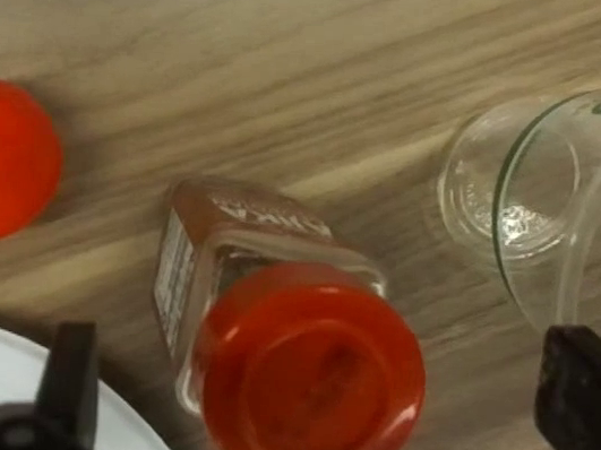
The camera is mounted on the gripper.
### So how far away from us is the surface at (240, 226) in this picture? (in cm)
18.9 centimeters

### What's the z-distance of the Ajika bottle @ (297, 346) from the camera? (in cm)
15.6 centimeters

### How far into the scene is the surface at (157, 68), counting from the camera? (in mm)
242 millimeters

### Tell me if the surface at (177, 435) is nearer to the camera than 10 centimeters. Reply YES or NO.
NO

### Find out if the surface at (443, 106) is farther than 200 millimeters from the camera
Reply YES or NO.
YES

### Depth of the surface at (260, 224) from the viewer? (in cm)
19.5 centimeters

